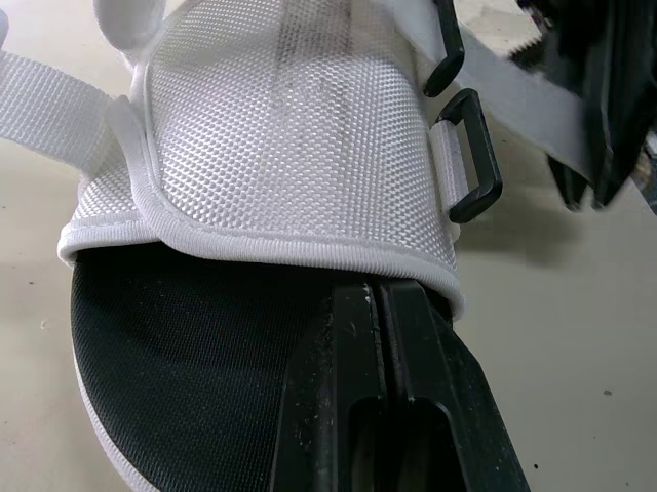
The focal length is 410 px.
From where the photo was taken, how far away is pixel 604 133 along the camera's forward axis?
11.3 cm

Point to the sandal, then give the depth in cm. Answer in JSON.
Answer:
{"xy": [276, 133], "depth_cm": 9.8}

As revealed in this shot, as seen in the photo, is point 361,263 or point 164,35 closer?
point 361,263

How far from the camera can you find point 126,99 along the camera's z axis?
114mm

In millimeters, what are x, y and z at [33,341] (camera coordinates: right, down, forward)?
(-86, 27, 115)

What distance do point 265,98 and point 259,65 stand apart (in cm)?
1.2

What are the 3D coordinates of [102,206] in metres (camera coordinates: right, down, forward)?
(-0.059, -0.011, 0.102)

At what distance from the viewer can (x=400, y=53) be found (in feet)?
0.382

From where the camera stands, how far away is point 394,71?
11.4 centimetres

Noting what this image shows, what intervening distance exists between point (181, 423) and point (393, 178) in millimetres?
74

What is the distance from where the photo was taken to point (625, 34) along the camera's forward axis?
110 millimetres

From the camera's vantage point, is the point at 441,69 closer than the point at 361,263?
No

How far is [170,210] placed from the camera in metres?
0.092

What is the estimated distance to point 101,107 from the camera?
114 millimetres

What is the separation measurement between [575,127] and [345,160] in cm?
7.6

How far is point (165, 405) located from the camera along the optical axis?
90 millimetres

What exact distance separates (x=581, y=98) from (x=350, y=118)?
7.6 cm
